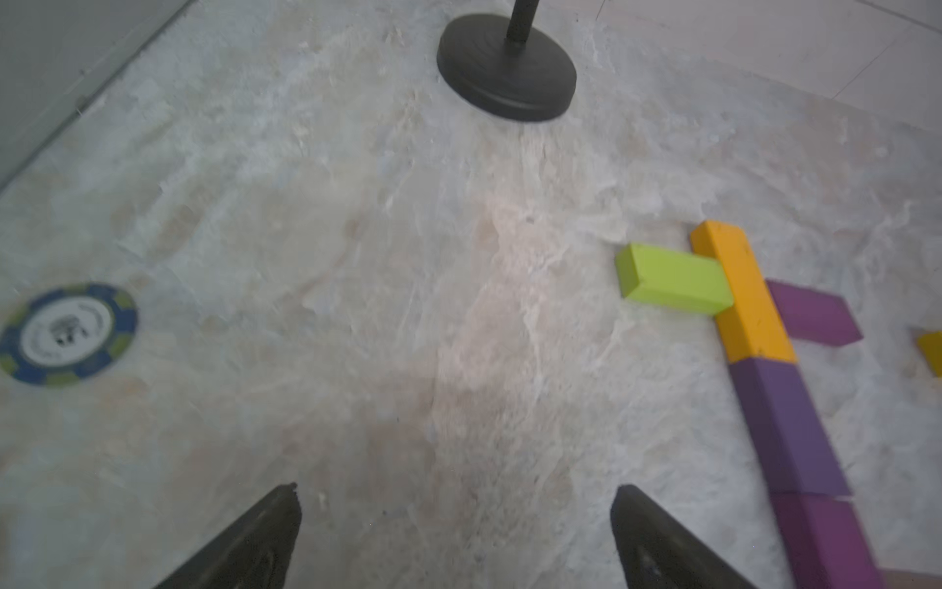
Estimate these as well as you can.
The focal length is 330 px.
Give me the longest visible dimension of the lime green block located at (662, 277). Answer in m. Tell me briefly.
About 0.067 m, I think.

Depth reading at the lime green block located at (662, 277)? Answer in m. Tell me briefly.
Estimated at 0.187 m.

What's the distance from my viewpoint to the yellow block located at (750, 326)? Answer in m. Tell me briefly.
That's 0.182 m.

